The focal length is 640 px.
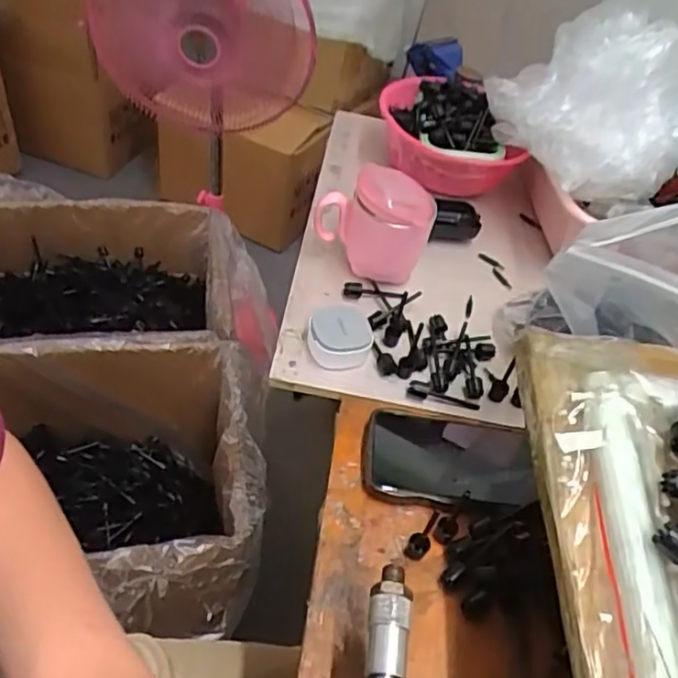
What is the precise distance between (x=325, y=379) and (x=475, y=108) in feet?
1.211

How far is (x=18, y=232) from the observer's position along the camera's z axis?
3.648 feet

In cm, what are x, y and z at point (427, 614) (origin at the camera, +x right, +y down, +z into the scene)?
(5.9, 18.4, 43.0)

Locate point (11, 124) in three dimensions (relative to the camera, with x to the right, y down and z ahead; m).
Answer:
(-0.896, -0.587, 1.760)

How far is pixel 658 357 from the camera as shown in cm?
43.3

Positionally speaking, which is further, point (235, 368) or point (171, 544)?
point (235, 368)

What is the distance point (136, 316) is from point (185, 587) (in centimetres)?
49.1

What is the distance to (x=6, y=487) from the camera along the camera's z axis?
0.328 metres

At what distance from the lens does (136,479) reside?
3.220ft

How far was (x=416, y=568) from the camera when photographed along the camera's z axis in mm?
447

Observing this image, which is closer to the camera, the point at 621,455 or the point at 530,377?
the point at 621,455

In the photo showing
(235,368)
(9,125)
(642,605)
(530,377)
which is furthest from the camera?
(9,125)

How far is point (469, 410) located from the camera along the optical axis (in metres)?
0.555

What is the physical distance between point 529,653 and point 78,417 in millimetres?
755

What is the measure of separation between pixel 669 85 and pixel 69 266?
3.160 ft

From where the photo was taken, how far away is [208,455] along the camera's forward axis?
1.020 meters

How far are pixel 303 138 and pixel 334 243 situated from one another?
0.951 meters

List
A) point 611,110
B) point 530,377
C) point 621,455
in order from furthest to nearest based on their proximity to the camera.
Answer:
point 611,110
point 530,377
point 621,455

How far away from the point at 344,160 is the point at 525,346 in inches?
16.45

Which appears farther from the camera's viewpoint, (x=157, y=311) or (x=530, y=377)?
(x=157, y=311)

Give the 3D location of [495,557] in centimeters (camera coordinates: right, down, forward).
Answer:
(10.8, 15.1, 44.6)

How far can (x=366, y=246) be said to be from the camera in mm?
618

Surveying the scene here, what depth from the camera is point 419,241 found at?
0.597m
